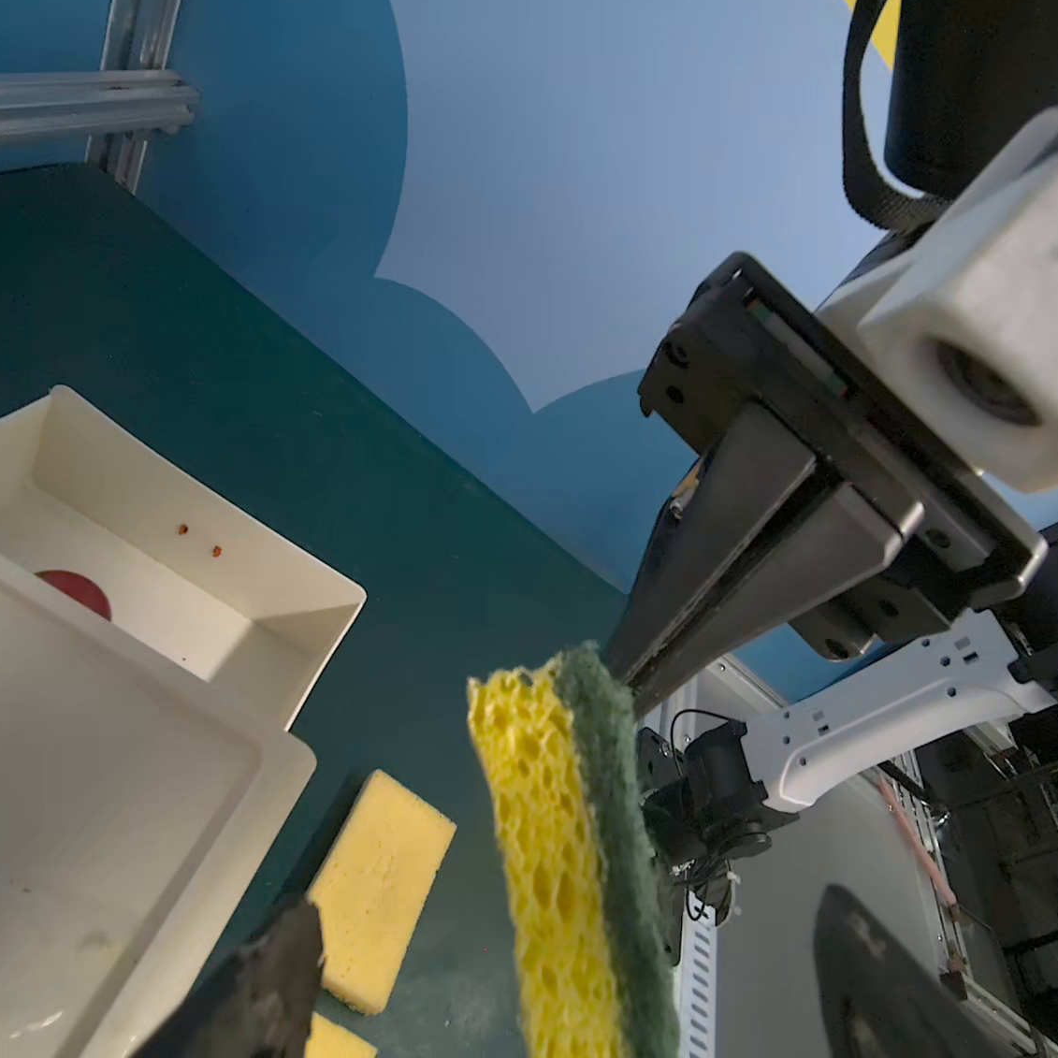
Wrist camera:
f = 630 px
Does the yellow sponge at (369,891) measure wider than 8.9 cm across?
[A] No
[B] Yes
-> [A]
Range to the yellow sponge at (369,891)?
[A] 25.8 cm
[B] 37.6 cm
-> [B]
